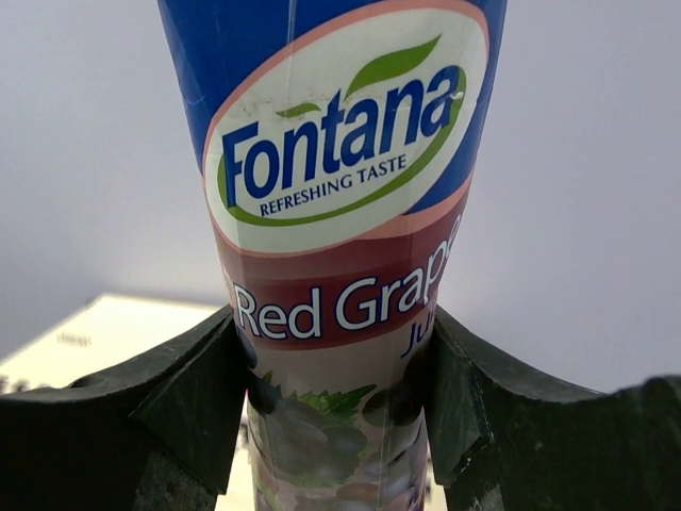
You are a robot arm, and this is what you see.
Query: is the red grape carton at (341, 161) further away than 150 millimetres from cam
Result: no
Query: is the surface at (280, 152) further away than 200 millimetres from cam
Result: no
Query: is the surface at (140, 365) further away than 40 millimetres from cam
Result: yes
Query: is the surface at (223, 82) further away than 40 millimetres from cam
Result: yes
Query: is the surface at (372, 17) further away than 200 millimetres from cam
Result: no
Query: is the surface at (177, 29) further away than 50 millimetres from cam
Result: yes
